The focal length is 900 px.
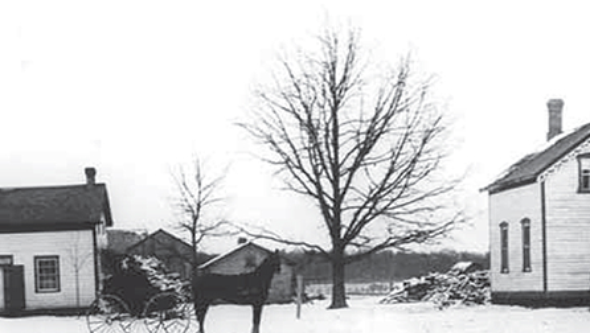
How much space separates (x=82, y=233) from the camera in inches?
1405

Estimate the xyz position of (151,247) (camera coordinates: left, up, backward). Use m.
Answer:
(7.95, -4.56, -50.92)

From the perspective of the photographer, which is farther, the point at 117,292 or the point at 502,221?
the point at 502,221

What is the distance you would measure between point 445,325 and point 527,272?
822cm

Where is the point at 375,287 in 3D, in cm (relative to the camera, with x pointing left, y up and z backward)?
(-668, -1012, -7441)

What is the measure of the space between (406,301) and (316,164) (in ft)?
31.8

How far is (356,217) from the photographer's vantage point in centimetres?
3435

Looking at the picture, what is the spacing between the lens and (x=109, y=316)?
2102 centimetres

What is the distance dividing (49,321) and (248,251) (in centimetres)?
1636

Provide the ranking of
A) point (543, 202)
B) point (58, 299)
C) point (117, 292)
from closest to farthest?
point (117, 292), point (543, 202), point (58, 299)

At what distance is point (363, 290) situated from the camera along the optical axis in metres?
70.1

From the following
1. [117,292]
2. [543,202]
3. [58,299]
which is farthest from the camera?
[58,299]

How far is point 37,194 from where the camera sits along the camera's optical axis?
3842cm

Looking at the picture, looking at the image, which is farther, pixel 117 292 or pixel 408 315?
pixel 408 315

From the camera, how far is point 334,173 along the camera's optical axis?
111ft

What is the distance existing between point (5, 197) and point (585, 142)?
77.1 ft

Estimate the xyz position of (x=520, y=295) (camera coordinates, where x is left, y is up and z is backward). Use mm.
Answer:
(-7701, -4407, -29962)

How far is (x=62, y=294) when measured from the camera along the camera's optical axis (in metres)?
35.3

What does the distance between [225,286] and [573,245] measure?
46.8 ft

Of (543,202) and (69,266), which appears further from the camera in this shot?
(69,266)

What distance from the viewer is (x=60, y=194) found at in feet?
126

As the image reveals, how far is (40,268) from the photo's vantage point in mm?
35634

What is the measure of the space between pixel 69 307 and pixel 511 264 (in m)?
16.9
